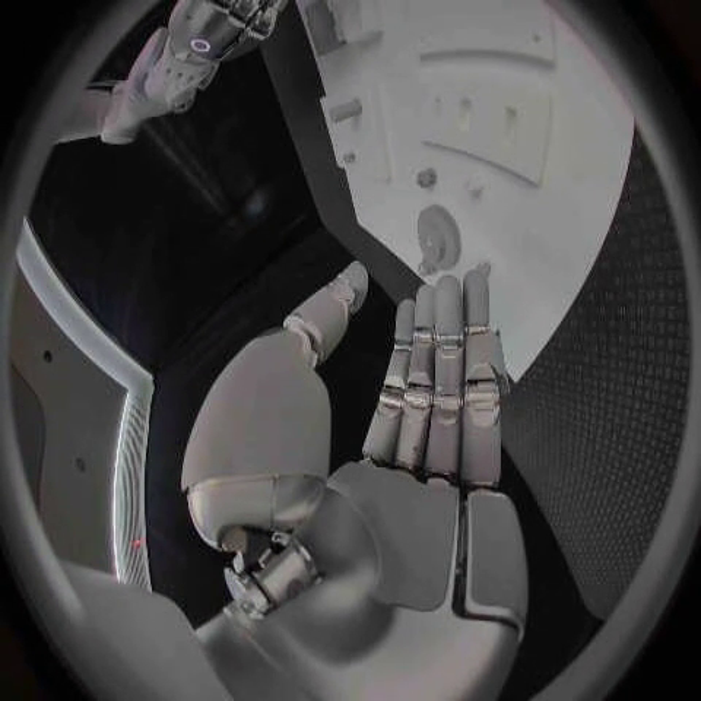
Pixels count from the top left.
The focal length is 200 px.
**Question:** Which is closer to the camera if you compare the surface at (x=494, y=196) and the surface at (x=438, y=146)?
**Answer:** The surface at (x=494, y=196).

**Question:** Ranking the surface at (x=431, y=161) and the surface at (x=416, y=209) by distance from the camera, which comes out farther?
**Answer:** The surface at (x=416, y=209).

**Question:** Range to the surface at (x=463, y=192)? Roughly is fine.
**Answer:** 6in.

